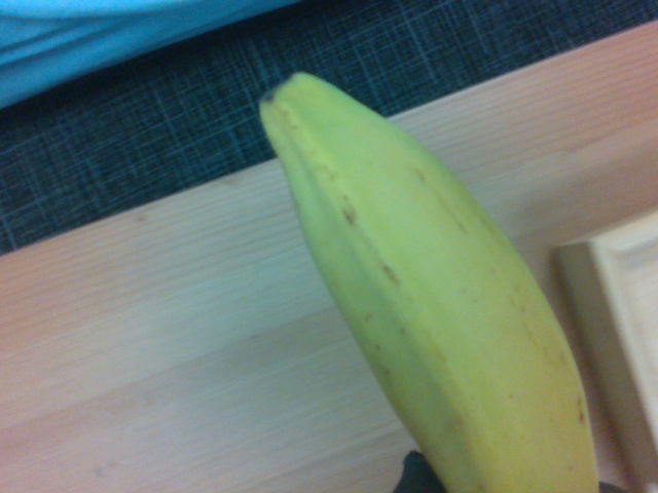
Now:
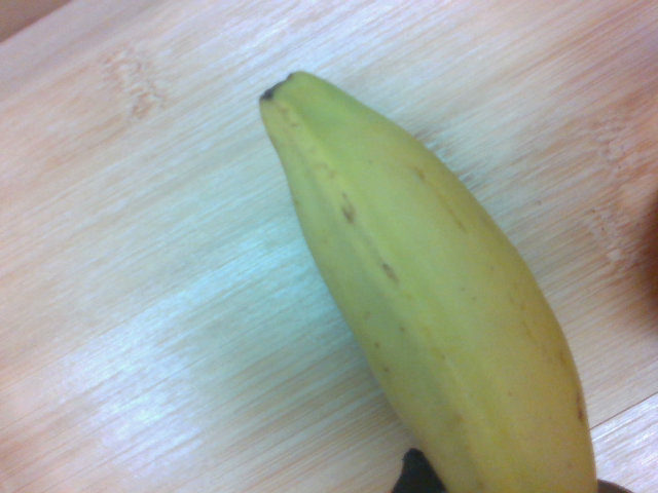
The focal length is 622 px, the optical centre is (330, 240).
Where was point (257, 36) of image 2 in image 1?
out of view
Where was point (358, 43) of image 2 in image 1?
out of view
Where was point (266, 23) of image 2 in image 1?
out of view
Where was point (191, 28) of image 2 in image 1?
out of view
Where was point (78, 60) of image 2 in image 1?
out of view
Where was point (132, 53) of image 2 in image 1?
out of view
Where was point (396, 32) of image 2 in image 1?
out of view
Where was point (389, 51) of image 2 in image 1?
out of view
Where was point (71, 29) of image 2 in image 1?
out of view
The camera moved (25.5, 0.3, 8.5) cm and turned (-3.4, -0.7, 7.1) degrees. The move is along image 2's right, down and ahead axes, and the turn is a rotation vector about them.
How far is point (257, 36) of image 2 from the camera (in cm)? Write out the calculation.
Same point in image 1: out of view, so can't triangulate
Depth ~ 13.7 cm
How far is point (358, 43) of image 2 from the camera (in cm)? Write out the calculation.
Same point in image 1: out of view, so can't triangulate
Depth ~ 13.6 cm
